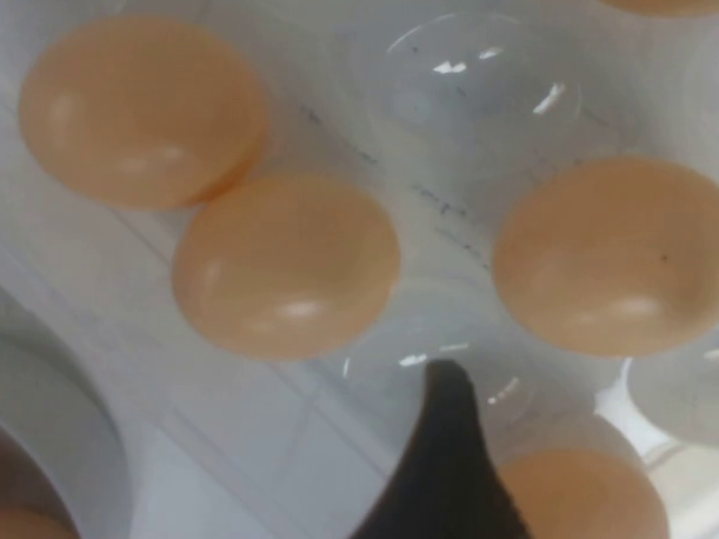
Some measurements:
1. pixel x=653, y=190 vs pixel x=42, y=393, which is further away
pixel x=42, y=393
2. Depth estimate for pixel x=681, y=354, please. A rough figure will do. Write numbers in words.
nineteen centimetres
3. Can you tell how far pixel x=344, y=132 is from the camera? A rough figure will do. Write numbers in words.
nineteen centimetres
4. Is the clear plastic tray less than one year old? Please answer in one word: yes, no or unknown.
Unknown
5. Please compare pixel x=694, y=304 and the egg at x=581, y=504 and say which is nearer to the camera.
pixel x=694, y=304
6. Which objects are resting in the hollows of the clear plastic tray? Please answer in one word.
Eggs
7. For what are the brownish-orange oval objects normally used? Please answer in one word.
Eating
